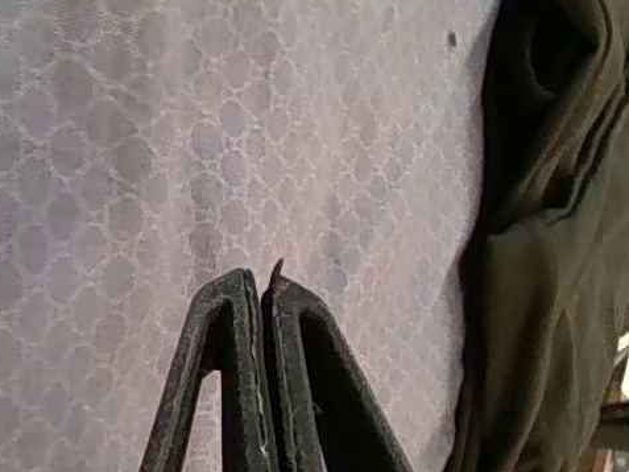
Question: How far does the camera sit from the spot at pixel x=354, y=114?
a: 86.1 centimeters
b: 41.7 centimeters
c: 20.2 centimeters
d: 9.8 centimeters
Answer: c: 20.2 centimeters

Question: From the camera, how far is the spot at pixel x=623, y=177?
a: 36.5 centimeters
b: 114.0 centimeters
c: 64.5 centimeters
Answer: a: 36.5 centimeters

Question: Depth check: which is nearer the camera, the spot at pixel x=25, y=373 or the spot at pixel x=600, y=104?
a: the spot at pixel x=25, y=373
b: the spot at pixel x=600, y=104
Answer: a: the spot at pixel x=25, y=373

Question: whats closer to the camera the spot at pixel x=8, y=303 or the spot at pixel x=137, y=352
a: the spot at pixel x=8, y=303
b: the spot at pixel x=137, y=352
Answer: a: the spot at pixel x=8, y=303

